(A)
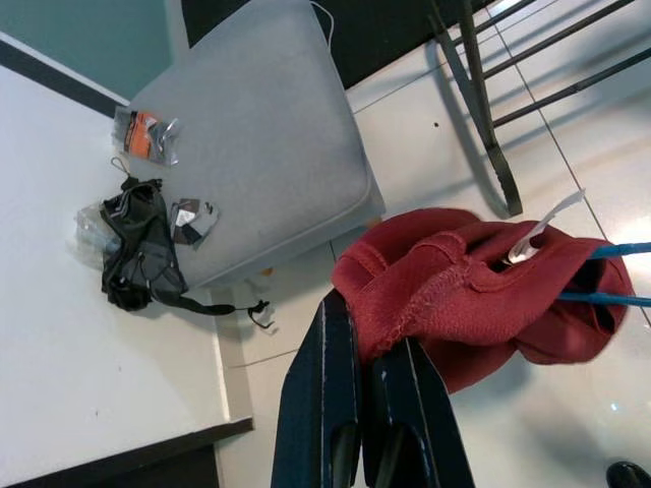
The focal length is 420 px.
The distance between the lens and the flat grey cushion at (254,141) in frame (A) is 0.817 m.
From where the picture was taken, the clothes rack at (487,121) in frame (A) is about 0.732 m away.
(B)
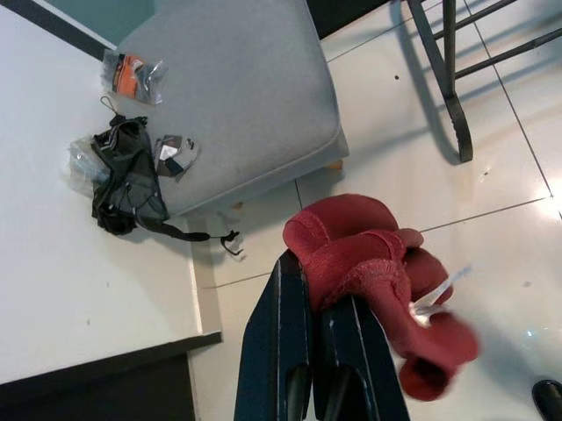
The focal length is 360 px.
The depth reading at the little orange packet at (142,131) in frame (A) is 0.963 m.
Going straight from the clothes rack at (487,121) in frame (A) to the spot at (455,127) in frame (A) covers 0.288 m.
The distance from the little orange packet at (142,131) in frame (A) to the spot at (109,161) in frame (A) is 0.138 m.
